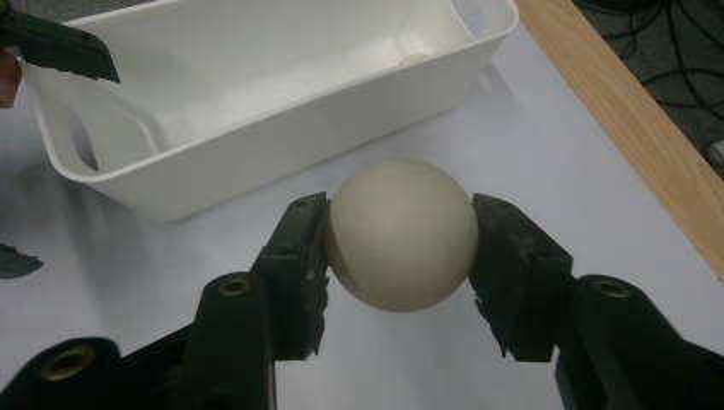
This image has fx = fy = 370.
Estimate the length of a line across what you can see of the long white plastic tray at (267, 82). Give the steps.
True span ≈ 26.1 cm
Edge pixels: (45, 138), (508, 31)
Span in the image = √((508 − 45)² + (138 − 31)²) = 475 px
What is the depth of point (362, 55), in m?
0.327
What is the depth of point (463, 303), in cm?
26.8
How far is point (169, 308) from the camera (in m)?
0.245
